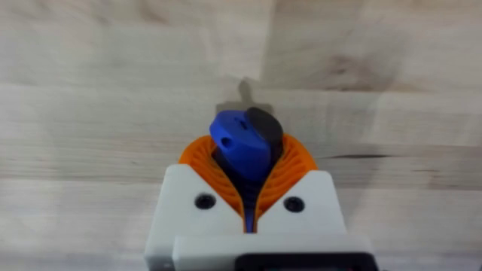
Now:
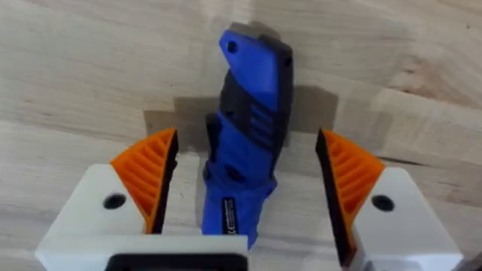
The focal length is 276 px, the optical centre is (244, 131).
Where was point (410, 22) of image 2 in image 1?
[322, 31]
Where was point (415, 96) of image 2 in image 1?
[354, 92]
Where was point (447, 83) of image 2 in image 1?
[380, 74]
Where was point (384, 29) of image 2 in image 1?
[301, 41]
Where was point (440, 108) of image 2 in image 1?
[383, 98]
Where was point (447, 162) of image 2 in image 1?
[414, 149]
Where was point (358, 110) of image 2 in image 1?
[305, 115]
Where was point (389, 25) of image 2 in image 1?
[305, 37]
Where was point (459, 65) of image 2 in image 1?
[384, 56]
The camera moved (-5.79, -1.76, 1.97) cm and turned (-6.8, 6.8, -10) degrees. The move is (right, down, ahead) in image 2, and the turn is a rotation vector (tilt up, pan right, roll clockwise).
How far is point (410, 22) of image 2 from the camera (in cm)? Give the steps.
Match in image 1: (322, 31)
Lens distortion: small
Corrected for the turn = (322, 31) rotated by (6.8, -6.8, 10) degrees = (310, 9)
Disparity in x = 310 - 410 = -100 px
Pixels from centre = 310 - 244 = 66 px
Depth = (focal length * move right - pixels from centre * move ahead) / disparity = (276 * (-5.79) - 66 * 1.97) / (-100) = (-1598.04 - 130.02) / (-100) = -1728.06 / (-100) = 17.3 cm
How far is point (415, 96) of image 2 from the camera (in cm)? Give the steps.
Match in image 1: (354, 92)
Lens distortion: small
Corrected for the turn = (354, 92) rotated by (6.8, -6.8, 10) degrees = (327, 77)
Disparity in x = 327 - 415 = -88 px
Pixels from centre = 327 - 244 = 83 px
Depth = (focal length * move right - pixels from centre * move ahead) / disparity = (276 * (-5.79) - 83 * 1.97) / (-88) = (-1598.04 - 163.51) / (-88) = -1761.55 / (-88) = 20.0 cm
